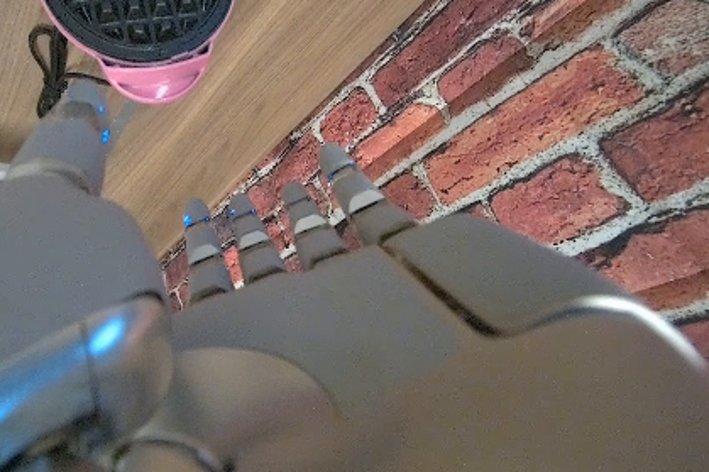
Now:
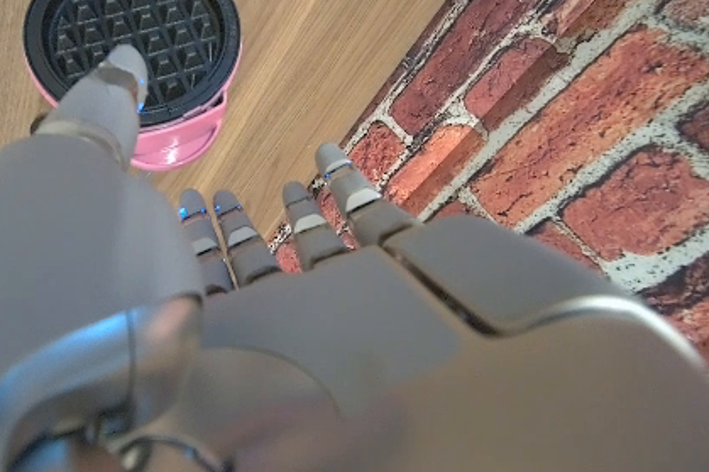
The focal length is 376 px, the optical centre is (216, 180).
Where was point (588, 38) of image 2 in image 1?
[554, 47]
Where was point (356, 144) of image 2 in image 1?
[336, 105]
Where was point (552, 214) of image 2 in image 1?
[483, 198]
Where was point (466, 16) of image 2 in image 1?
[458, 1]
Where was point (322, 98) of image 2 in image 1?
[311, 56]
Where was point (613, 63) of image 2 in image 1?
[567, 75]
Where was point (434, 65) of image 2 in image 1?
[419, 43]
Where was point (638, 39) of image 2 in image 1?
[593, 58]
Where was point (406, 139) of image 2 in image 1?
[381, 109]
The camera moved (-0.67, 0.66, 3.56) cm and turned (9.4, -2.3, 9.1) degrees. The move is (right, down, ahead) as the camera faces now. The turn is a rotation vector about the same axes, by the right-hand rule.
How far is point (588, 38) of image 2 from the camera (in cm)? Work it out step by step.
Same point in image 1: (554, 47)
Lens distortion: small, but non-square pixels can throw off triangulation
Depth ≈ 33.7 cm
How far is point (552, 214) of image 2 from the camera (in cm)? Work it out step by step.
Same point in image 1: (483, 198)
Lens distortion: small
Corrected for the turn = (483, 198) rotated by (-9.4, 2.3, -9.1) degrees = (514, 216)
Disparity in x = 514 - 552 = -38 px
Pixels from centre = 514 - 216 = 298 px
Depth = (focal length × move right - pixels from centre × move ahead) / disparity = (376 × (-0.67) - 298 × 3.56) / (-38) = (-251.92 - 1060.88) / (-38) = -1312.8 / (-38) = 34.5 cm
